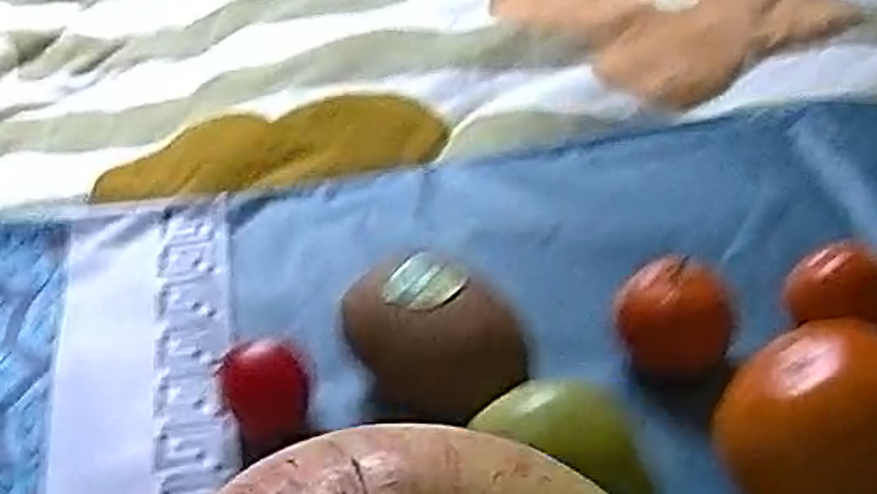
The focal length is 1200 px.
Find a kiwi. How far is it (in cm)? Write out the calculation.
Position in the image: (440, 346)
Edges: (368, 370), (505, 303)
Span in the image = √((505 − 368)² + (370 − 303)²) = 153 px
Actual span ≈ 4.6 cm
Distance from the camera = focal length × actual span / span in the image = 1200 × 4.6 / 153 = 36.1 cm
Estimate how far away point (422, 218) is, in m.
0.449
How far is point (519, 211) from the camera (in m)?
0.444
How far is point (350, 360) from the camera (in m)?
0.392
